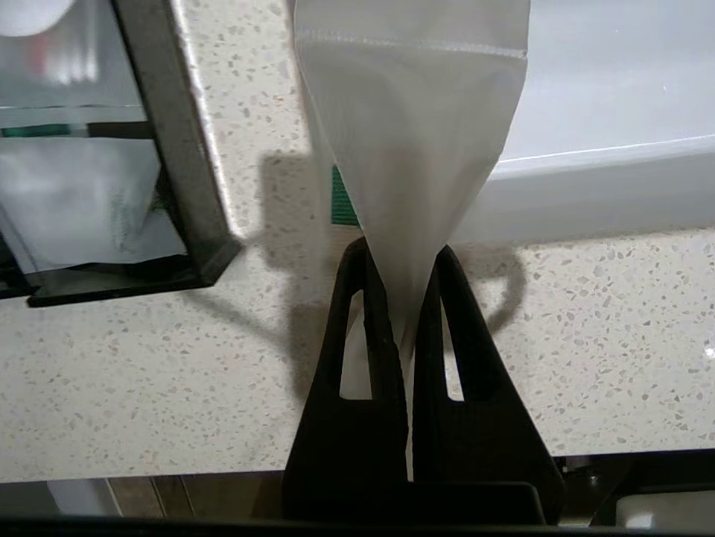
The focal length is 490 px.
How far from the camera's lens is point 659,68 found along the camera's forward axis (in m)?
0.201

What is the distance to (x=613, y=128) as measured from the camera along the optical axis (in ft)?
0.694

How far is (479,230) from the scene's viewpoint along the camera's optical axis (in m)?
0.236

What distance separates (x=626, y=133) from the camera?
21.2 cm

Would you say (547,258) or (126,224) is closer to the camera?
(126,224)

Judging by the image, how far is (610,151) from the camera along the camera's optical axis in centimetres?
21.6

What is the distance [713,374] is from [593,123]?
148 millimetres

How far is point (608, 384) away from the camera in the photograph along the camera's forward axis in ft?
0.838

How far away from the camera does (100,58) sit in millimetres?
194

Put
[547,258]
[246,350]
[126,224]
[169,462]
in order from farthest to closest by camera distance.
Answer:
[169,462] > [246,350] > [547,258] > [126,224]

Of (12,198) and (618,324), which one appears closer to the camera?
(12,198)

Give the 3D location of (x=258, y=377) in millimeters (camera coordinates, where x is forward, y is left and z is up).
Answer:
(272, 55, -61)

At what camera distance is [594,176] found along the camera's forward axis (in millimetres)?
221

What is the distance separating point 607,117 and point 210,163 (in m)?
0.180

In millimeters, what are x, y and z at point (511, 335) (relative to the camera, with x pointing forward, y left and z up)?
(250, -79, -34)

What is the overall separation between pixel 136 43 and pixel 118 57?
1.9cm

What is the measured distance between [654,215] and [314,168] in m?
0.162
